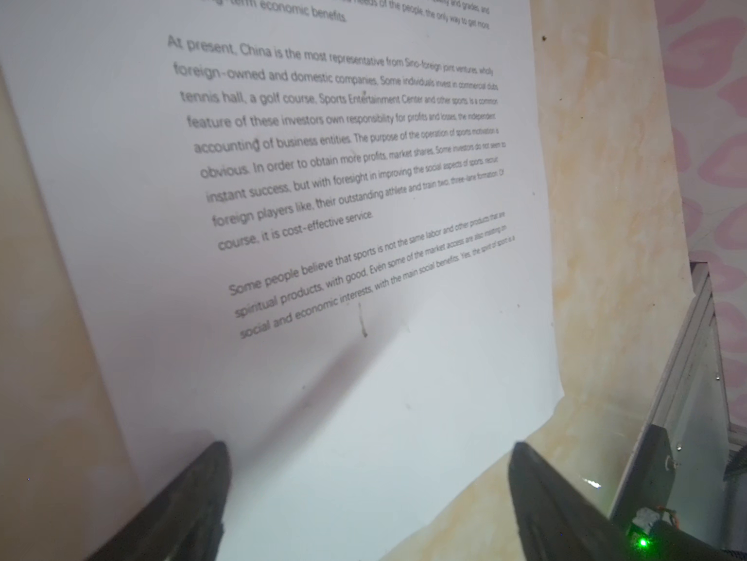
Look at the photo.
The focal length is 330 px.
pre-approach end effector alignment for the paper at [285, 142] ... Left: 2.4 centimeters and up: 7.6 centimeters
TCP to the paper along tool axis ... 4.7 centimeters
